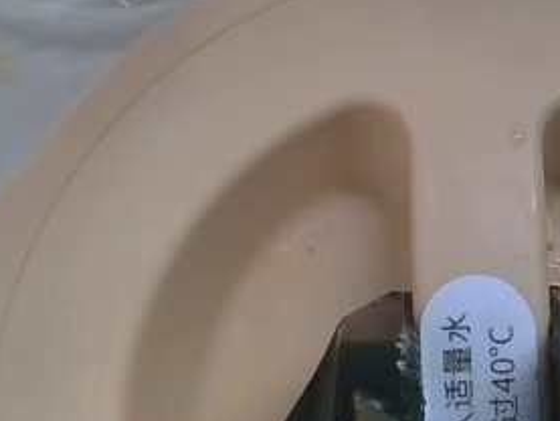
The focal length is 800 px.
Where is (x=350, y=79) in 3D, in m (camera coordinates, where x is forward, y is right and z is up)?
(0.107, 0.010, 0.017)

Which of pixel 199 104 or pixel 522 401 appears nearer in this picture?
pixel 522 401

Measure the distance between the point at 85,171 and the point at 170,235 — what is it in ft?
0.051

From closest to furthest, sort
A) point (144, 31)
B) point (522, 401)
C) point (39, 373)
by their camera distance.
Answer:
point (522, 401), point (39, 373), point (144, 31)

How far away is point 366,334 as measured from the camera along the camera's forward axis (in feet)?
0.269

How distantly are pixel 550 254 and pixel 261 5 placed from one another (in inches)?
2.14

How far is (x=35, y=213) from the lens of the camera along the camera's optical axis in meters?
0.112

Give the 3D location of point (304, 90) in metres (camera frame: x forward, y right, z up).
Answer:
(0.109, 0.003, 0.016)

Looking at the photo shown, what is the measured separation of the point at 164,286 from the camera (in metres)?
0.107

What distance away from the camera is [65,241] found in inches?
4.31

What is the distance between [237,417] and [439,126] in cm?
4.9

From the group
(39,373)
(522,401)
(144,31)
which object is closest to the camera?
(522,401)

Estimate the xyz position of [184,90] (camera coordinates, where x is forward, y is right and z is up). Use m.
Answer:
(0.113, -0.013, 0.016)

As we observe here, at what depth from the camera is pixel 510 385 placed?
0.082 meters

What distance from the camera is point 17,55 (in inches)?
5.49

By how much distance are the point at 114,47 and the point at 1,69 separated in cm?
2.0

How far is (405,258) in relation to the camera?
0.106m

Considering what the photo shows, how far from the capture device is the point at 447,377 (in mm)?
83

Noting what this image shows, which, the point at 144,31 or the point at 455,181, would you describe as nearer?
the point at 455,181

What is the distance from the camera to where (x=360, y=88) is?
4.17 inches

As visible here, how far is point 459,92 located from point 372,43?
0.56 inches

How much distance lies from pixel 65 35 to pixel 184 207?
4.8cm
